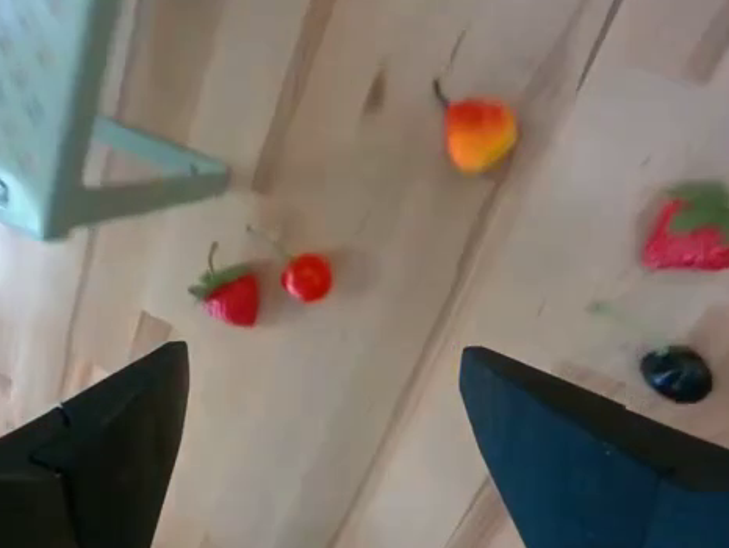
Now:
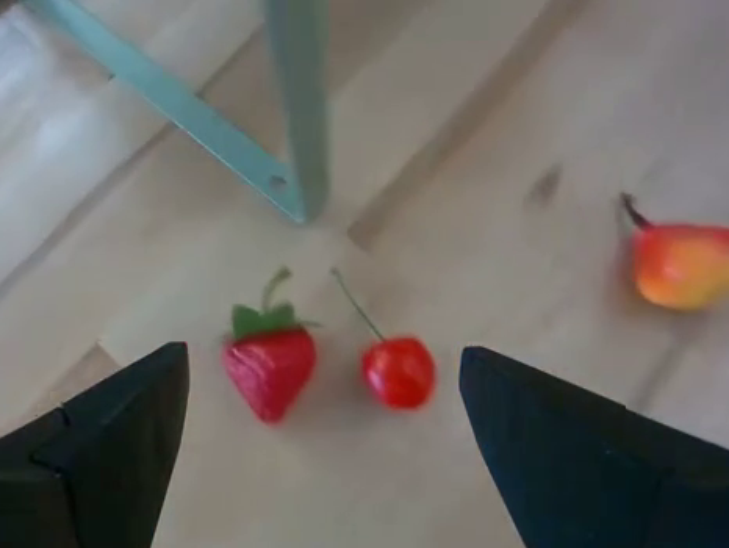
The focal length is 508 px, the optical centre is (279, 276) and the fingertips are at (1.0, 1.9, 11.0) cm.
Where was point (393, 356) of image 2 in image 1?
[296, 271]
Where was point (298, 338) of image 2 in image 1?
[236, 286]
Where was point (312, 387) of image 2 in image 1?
[266, 298]
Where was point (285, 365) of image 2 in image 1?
[235, 304]
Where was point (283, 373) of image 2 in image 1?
[240, 305]
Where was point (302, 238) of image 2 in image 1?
[225, 203]
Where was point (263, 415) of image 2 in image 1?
[242, 325]
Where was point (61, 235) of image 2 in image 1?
[90, 256]
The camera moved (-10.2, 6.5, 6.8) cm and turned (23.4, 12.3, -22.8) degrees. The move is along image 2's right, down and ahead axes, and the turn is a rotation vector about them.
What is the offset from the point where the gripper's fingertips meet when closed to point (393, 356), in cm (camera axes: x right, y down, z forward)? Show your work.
Match in image 1: (296, 271)
Lens distortion: small
Corrected for the turn = (296, 271) rotated by (-23.4, -12.3, 22.8) degrees = (140, 471)
Disparity in x = 140 - 393 = -253 px
Pixels from centre = 140 - 279 = -139 px
Depth = (focal length · move right - pixels from centre · move ahead) / disparity = (508 · (-10.2) - (-139) · 6.8) / (-253) = (-5181.6 - (-945.2)) / (-253) = -4236.4 / (-253) = 16.7 cm
Right of the camera = (x - centre x) · depth / focal length = (393 - 279) · 16.7 / 508 = 3.7 cm
Down from the camera = (y - centre y) · depth / focal length = (356 - 276) · 16.7 / 508 = 2.6 cm
From the fingertips = (right, down, depth) - fingertips = (3.7, 2.6, 16.7) - (1.0, 1.9, 11.0) = (2.7, 0.7, 5.7) cm
Between the fingers? no
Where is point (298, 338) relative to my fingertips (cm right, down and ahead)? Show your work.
Match in image 1: (236, 286)
Lens distortion: small
Corrected for the turn = (236, 286) rotated by (-23.4, -12.3, 22.8) degrees = (69, 463)
Disparity in x = 69 - 298 = -229 px
Pixels from centre = 69 - 279 = -210 px
Depth = (focal length · move right - pixels from centre · move ahead) / disparity = (508 · (-10.2) - (-210) · 6.8) / (-229) = (-5181.6 - (-1428)) / (-229) = -3753.6 / (-229) = 16.4 cm
Right of the camera = (x - centre x) · depth / focal length = (298 - 279) · 16.4 / 508 = 0.6 cm
Down from the camera = (y - centre y) · depth / focal length = (338 - 276) · 16.4 / 508 = 2.0 cm
From the fingertips = (right, down, depth) - fingertips = (0.6, 2.0, 16.4) - (1.0, 1.9, 11.0) = (-0.4, 0.1, 5.4) cm
Between the fingers? no
